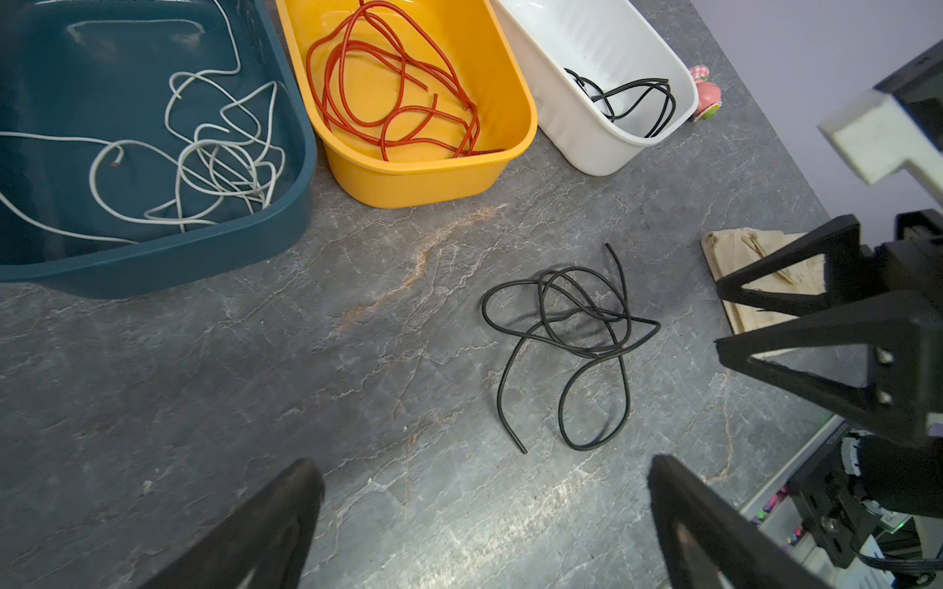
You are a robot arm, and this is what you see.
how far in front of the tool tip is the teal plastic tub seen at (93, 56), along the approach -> 0.215 m
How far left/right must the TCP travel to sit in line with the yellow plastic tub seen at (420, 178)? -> left: 0.035 m
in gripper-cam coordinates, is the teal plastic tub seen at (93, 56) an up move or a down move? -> up
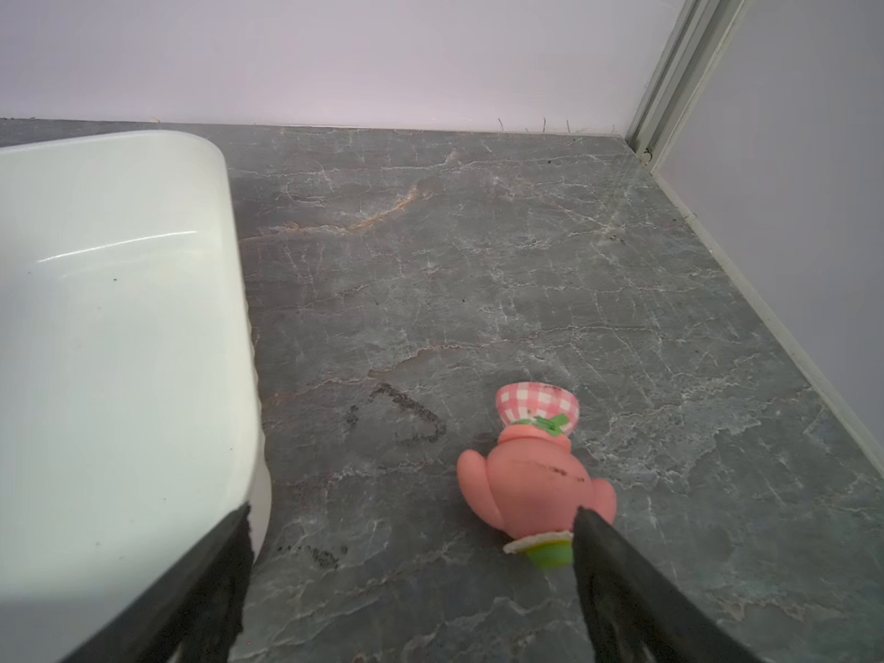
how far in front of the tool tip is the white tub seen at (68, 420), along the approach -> 0.076 m
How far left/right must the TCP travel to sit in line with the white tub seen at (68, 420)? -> left: 0.160 m
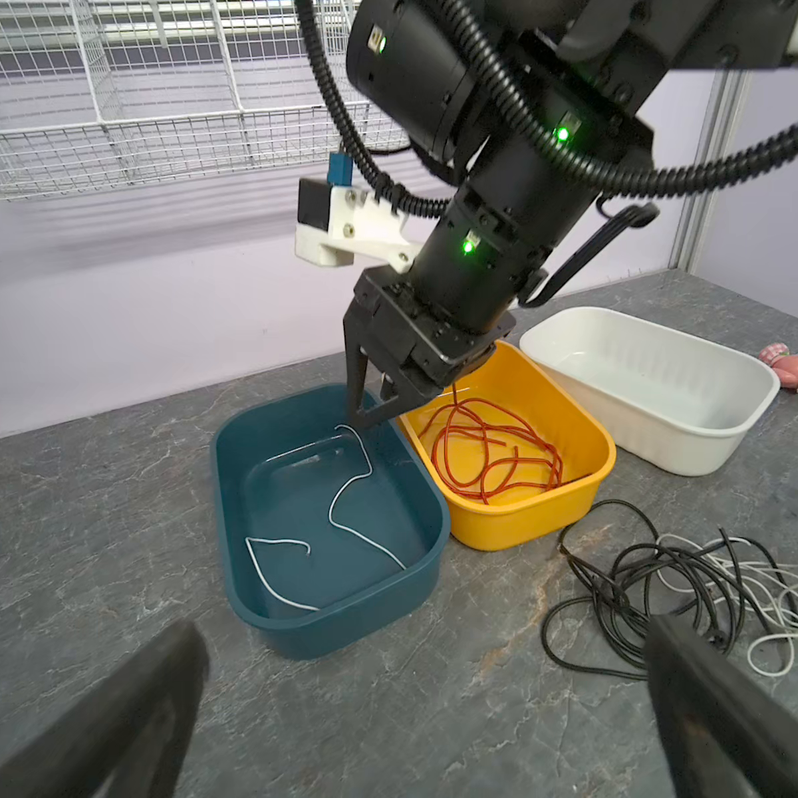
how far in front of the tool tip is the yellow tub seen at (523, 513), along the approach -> 0.213 m
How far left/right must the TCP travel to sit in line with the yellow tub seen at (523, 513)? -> right: 0.089 m
